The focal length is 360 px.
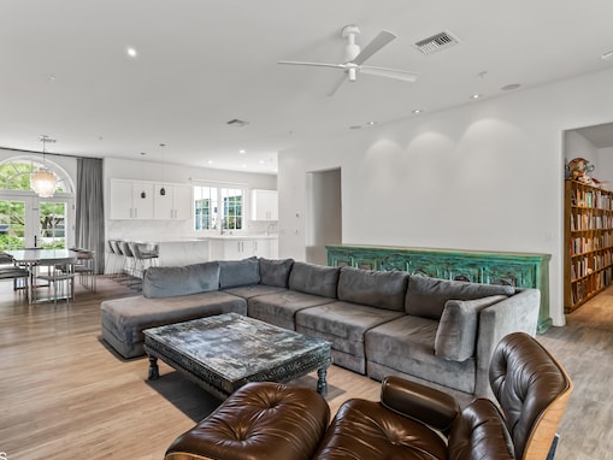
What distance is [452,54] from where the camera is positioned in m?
3.66

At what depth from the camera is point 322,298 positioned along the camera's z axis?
4.16 m

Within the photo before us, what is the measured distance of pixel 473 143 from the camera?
5192 mm

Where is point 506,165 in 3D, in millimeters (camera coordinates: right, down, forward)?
(2706, -875, 4893)

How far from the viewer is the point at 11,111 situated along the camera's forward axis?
545cm

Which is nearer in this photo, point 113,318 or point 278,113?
point 113,318

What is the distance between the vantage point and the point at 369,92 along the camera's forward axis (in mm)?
4747

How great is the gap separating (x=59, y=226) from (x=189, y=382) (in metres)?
8.05

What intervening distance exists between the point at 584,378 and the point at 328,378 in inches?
82.6

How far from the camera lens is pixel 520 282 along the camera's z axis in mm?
4362

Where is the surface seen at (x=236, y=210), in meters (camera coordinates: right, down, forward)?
(-2.28, -0.66, 11.86)

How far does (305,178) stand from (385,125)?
221 centimetres

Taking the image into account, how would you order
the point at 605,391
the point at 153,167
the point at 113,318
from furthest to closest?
the point at 153,167, the point at 113,318, the point at 605,391

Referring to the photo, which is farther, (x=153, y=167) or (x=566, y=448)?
(x=153, y=167)

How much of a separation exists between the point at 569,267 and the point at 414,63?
11.3ft

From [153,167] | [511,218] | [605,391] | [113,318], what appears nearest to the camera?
[605,391]

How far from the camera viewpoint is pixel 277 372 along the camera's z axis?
2399 millimetres

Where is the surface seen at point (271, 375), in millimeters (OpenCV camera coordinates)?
(-226, 939, 2362)

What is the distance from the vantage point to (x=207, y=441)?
1481 mm

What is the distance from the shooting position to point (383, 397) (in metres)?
1.75

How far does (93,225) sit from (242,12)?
8067mm

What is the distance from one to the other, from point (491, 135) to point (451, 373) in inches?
146

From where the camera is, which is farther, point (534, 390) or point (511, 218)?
point (511, 218)
